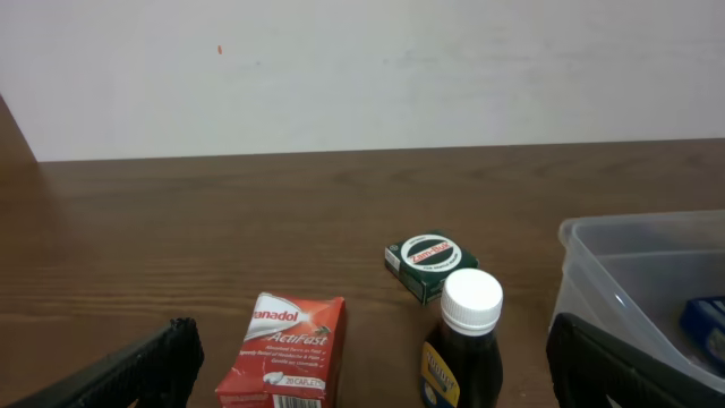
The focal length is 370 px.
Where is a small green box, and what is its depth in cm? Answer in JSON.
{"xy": [424, 256], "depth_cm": 34.4}
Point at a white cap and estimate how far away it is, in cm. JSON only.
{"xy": [471, 299], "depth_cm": 18.2}
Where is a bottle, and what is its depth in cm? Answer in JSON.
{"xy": [461, 370], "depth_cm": 19.8}
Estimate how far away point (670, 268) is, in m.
0.29
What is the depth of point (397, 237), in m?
0.41
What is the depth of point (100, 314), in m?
0.33
